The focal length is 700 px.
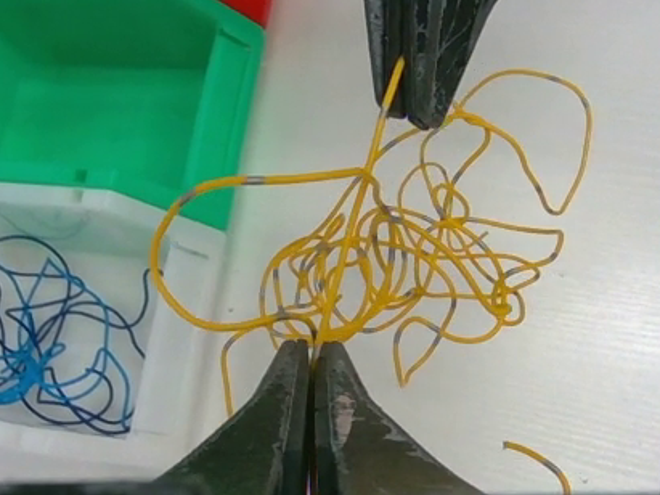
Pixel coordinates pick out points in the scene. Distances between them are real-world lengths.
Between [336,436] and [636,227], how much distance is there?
0.30 m

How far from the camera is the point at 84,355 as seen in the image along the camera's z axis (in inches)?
14.68

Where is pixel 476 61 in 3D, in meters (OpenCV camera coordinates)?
(0.082, -0.105, 0.396)

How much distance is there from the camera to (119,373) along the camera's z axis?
366 mm

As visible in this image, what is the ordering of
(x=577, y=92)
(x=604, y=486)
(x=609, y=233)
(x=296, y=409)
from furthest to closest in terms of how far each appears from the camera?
(x=577, y=92) > (x=609, y=233) > (x=604, y=486) > (x=296, y=409)

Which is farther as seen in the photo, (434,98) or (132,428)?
(132,428)

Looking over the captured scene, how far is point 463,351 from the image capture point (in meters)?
0.35

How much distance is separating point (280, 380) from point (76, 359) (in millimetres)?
290

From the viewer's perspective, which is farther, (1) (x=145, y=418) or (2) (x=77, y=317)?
(2) (x=77, y=317)

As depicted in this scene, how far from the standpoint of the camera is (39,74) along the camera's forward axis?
444 millimetres

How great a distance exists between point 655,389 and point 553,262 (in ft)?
0.25

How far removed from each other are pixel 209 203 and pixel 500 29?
0.634ft

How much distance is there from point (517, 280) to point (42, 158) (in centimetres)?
29.2

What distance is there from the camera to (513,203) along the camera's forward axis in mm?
367

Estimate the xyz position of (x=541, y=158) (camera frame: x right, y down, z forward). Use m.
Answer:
(0.112, -0.047, 0.371)

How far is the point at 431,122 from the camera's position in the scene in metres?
0.15

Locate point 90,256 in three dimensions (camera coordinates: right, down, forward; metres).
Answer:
(-0.137, 0.005, 0.394)

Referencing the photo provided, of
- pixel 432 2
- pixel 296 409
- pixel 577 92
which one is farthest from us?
pixel 577 92

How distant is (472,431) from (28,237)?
0.858 feet

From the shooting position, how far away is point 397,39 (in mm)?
137

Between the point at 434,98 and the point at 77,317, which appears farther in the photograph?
the point at 77,317

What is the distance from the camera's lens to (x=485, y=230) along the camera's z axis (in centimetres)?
36.4

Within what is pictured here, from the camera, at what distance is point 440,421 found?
0.34 m
